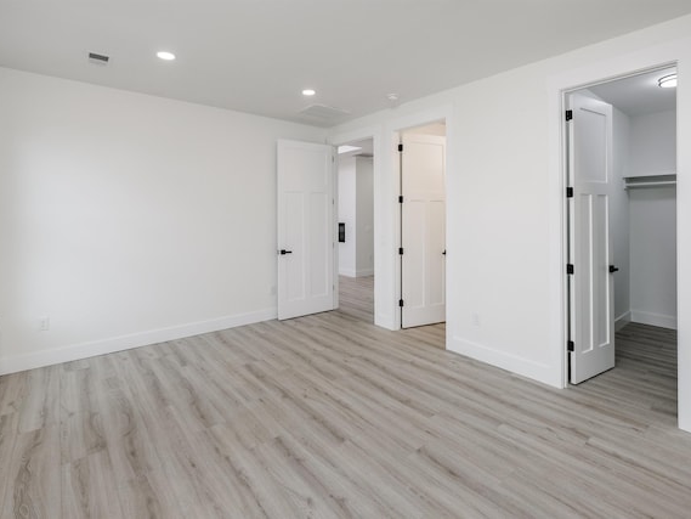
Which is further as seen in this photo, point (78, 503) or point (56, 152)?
point (56, 152)

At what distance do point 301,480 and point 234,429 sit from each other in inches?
28.0

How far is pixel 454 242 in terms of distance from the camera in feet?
13.2

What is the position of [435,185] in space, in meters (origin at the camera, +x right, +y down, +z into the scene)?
(1.16, -0.96, 5.06)

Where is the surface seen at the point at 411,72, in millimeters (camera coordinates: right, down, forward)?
(589, -1682, 3515)

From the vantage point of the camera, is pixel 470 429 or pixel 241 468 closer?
pixel 241 468

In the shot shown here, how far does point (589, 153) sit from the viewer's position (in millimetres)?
3305

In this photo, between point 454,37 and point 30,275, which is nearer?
point 454,37

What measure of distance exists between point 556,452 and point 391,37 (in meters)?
2.95

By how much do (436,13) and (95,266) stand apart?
12.4 ft

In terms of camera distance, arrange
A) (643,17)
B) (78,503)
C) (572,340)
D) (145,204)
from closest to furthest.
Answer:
1. (78,503)
2. (643,17)
3. (572,340)
4. (145,204)

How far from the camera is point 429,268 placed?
5024mm

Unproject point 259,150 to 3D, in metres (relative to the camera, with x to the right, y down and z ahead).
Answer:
(-1.12, -1.42, 5.07)

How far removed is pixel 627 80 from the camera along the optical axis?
3.69 m

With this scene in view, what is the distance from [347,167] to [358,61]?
20.8 feet

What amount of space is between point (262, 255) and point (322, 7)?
3290mm

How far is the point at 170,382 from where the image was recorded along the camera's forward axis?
332 cm

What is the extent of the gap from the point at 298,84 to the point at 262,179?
1.59 metres

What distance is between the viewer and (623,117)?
4.91 meters

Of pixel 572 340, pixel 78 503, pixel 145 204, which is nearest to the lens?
pixel 78 503

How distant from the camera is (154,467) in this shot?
85.3 inches

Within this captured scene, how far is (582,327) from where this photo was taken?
3274 millimetres

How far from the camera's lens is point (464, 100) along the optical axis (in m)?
3.85
